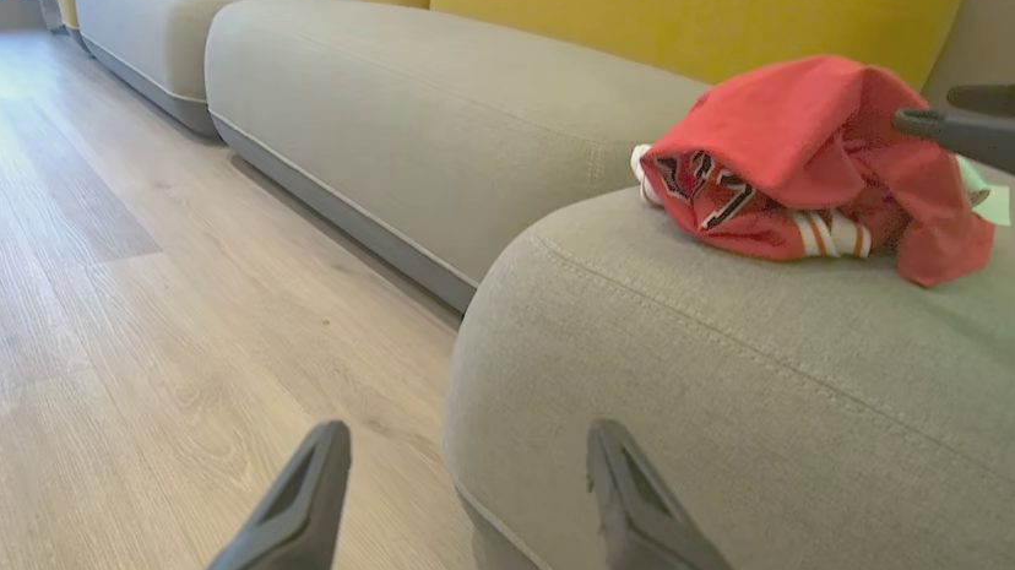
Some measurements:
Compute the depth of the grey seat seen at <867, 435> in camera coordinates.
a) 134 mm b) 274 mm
b
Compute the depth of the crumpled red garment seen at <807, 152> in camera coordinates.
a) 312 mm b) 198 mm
a
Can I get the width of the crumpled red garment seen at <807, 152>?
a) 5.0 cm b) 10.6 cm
b
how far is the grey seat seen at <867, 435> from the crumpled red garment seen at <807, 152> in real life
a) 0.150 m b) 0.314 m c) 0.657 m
a
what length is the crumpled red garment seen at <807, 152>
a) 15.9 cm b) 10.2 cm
a
